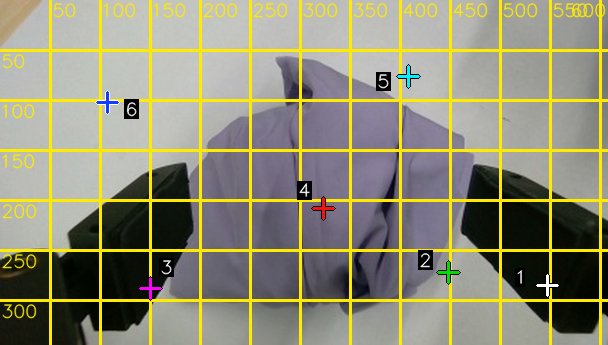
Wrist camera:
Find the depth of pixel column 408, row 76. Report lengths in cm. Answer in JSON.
{"value_cm": 23.5}
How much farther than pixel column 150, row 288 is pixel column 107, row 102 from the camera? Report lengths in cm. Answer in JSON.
{"value_cm": 15.4}
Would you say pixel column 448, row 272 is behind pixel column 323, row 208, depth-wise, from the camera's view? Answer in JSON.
{"value": true}
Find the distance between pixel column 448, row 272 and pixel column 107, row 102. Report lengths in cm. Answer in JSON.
{"value_cm": 26.3}
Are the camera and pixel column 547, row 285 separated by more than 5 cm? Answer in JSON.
{"value": true}
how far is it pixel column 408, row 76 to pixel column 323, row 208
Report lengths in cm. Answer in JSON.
{"value_cm": 15.4}
